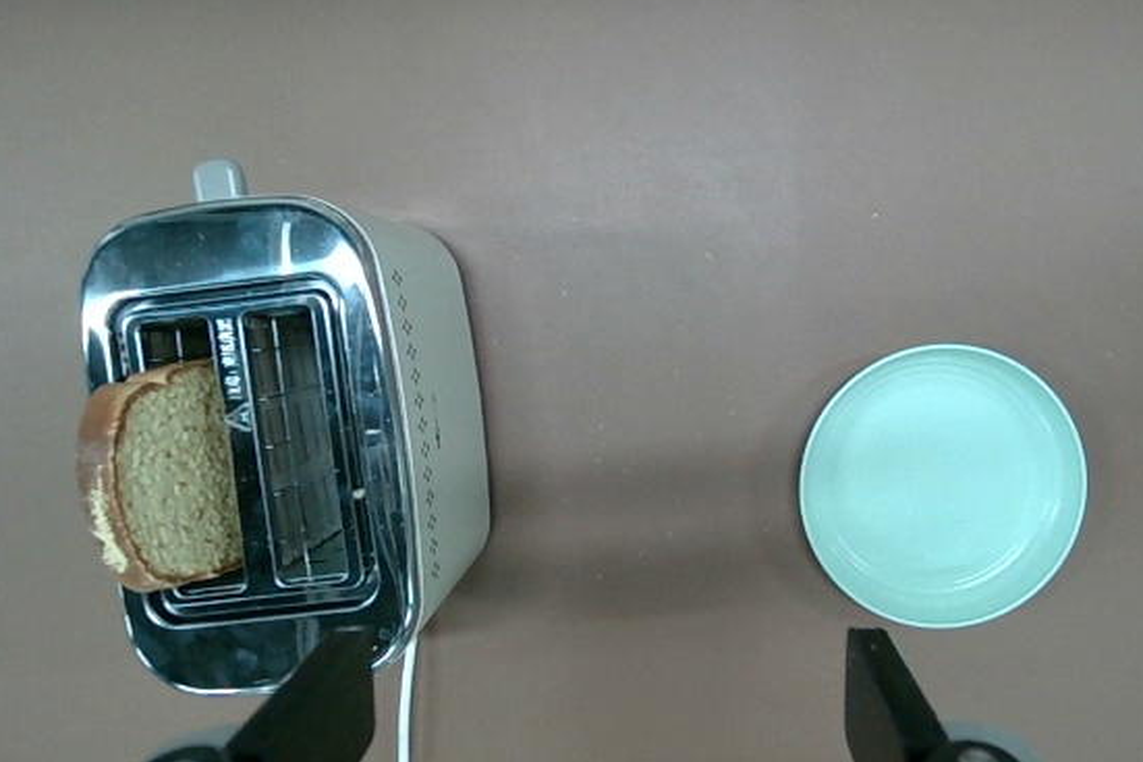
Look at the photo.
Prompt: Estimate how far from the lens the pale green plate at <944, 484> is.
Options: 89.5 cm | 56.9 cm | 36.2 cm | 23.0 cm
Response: 56.9 cm

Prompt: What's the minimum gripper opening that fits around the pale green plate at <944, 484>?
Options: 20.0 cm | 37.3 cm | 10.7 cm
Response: 20.0 cm

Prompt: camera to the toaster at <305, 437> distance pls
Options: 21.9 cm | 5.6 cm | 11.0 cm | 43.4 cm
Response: 43.4 cm

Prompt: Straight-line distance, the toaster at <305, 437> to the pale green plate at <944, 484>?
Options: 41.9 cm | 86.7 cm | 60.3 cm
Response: 41.9 cm

